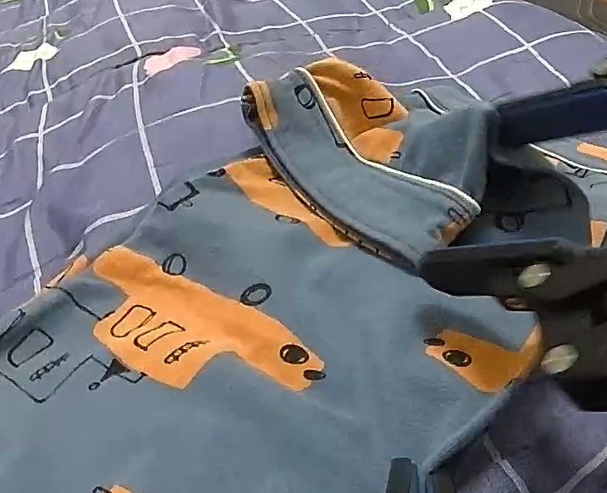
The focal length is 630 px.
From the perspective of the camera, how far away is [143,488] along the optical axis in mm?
156

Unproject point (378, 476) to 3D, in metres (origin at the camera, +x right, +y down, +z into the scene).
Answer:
(0.019, 0.060, 0.157)

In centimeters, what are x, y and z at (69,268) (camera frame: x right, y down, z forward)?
(-9.3, 0.7, 24.0)

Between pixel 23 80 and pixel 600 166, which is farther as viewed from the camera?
pixel 23 80

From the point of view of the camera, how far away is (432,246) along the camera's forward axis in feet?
0.70

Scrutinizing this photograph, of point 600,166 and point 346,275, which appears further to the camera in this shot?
point 600,166

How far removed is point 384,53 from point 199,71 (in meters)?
0.13

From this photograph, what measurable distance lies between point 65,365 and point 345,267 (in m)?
0.10

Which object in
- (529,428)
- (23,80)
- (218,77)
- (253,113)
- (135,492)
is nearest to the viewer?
(135,492)

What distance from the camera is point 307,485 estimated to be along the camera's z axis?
0.506 ft

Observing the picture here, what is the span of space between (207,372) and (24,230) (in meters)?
0.14

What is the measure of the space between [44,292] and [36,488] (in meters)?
0.09

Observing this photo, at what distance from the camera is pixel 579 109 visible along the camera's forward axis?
18.5 centimetres

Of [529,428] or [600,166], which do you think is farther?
[600,166]

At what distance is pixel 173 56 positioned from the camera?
15.64 inches

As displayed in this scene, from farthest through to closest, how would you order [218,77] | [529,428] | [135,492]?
1. [218,77]
2. [529,428]
3. [135,492]

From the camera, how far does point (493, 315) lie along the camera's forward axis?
19.8 cm

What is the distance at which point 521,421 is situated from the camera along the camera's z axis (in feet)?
0.58

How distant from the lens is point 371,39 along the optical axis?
0.44 meters

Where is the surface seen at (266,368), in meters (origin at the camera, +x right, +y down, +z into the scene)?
(-0.012, 0.036, 0.188)

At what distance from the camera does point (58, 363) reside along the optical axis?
20.2 cm

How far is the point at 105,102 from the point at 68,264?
143 millimetres

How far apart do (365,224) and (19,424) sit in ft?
0.45
